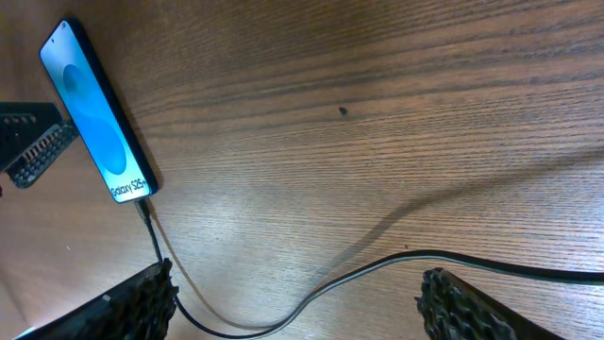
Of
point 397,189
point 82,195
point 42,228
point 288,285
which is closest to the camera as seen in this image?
point 397,189

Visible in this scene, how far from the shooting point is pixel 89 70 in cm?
25.3

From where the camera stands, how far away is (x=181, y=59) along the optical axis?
0.212 m

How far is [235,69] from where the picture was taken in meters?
0.194

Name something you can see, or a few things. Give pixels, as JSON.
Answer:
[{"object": "cable", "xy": [377, 265]}]

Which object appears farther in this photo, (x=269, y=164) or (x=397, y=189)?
(x=269, y=164)

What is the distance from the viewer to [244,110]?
0.663ft

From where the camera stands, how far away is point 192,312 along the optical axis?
33.3 cm

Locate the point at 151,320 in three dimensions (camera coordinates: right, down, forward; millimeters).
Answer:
(-39, 40, 81)

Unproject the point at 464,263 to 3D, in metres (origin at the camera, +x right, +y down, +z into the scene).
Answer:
(0.089, 0.050, 0.163)

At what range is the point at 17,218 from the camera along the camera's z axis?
0.506m

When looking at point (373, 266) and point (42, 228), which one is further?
point (42, 228)

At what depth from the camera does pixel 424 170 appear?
16.0 centimetres

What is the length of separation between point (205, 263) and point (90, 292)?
30.9cm

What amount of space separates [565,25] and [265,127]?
0.495 ft

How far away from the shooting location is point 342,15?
15.2 cm

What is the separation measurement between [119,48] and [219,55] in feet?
0.336

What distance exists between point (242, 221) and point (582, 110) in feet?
0.688
